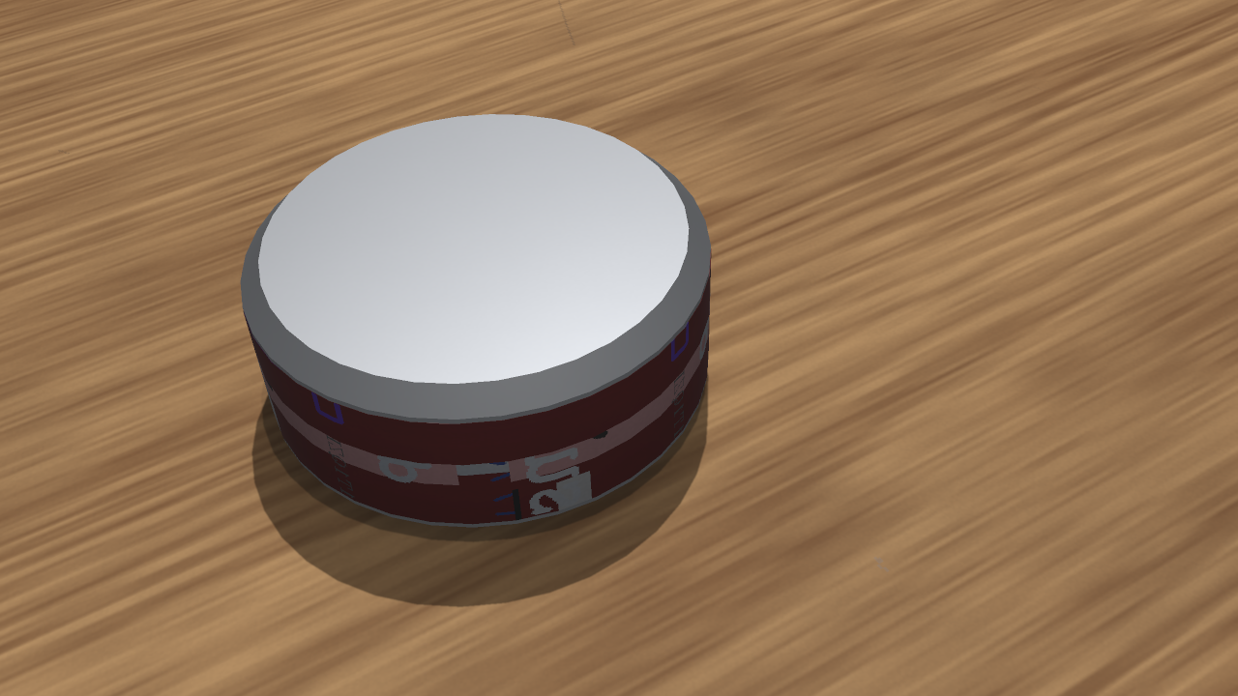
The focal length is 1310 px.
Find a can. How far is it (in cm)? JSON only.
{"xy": [482, 318], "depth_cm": 21.9}
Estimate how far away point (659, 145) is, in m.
0.315
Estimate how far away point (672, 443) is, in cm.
23.8
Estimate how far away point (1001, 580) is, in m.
0.219
